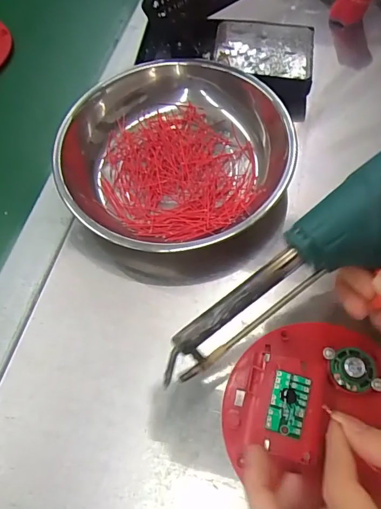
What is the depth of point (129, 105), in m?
0.31
